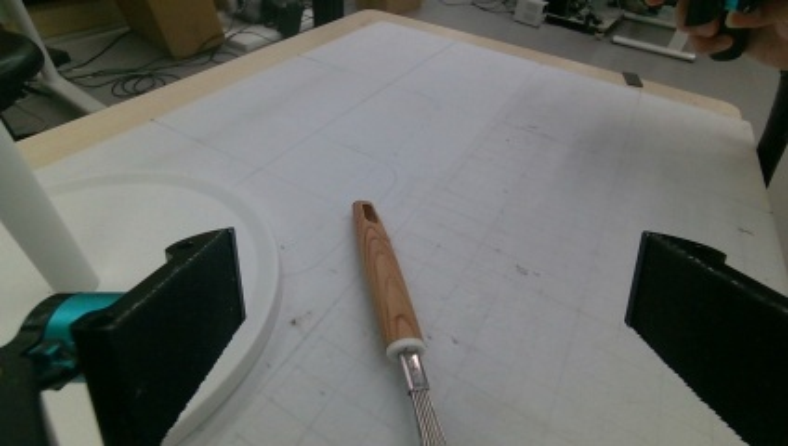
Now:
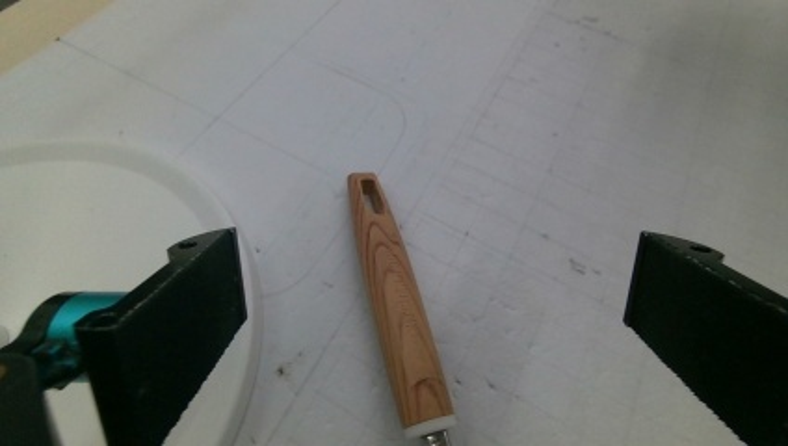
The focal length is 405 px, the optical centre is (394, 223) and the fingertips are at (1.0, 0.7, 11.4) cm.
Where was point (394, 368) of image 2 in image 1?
[380, 309]
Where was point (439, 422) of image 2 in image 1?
[412, 341]
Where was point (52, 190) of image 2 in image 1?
[139, 200]
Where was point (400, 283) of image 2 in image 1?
[388, 260]
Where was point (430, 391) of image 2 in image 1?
[406, 321]
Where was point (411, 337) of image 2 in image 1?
[394, 289]
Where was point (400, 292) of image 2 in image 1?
[387, 265]
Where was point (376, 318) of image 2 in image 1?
[369, 286]
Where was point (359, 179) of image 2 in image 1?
[361, 204]
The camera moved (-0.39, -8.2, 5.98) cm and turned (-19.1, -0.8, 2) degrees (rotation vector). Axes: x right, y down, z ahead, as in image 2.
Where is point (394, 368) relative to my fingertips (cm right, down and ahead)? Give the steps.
In image 1: (380, 309)
Lens distortion: small
Without the rotation = (380, 309) rotated by (19.1, 0.8, -2) degrees = (386, 173)
Disparity in y = 173 - 368 = -195 px
Pixels from centre = 173 - 223 = -50 px
Depth = (focal length * move down - pixels from centre * move ahead) / disparity = (405 * (-8.2) - (-50) * 5.98) / (-195) = (-3321 - (-299)) / (-195) = -3022 / (-195) = 15.5 cm
Right of the camera = (x - centre x) * depth / focal length = (394 - 394) * 15.5 / 405 = 0.0 cm
Down from the camera = (y - centre y) * depth / focal length = (368 - 223) * 15.5 / 405 = 5.5 cm
From the fingertips = (right, down, depth) - fingertips = (0.0, 5.5, 15.5) - (1.0, 0.7, 11.4) = (-1.0, 4.8, 4.1) cm
If I closed now, would that point be between the fingertips? no
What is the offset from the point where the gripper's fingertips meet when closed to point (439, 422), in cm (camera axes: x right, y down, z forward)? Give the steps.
In image 1: (412, 341)
Lens distortion: small
Without the rotation = (412, 341) rotated by (19.1, 0.8, -2) degrees = (419, 202)
Disparity in y = 202 - 422 = -220 px
Pixels from centre = 202 - 223 = -21 px
Depth = (focal length * move down - pixels from centre * move ahead) / disparity = (405 * (-8.2) - (-21) * 5.98) / (-220) = (-3321 - (-125.58)) / (-220) = -3195.42 / (-220) = 14.5 cm
Right of the camera = (x - centre x) * depth / focal length = (439 - 394) * 14.5 / 405 = 1.6 cm
Down from the camera = (y - centre y) * depth / focal length = (422 - 223) * 14.5 / 405 = 7.1 cm
From the fingertips = (right, down, depth) - fingertips = (1.6, 7.1, 14.5) - (1.0, 0.7, 11.4) = (0.6, 6.4, 3.1) cm
If I closed now, would that point be between the fingertips? no
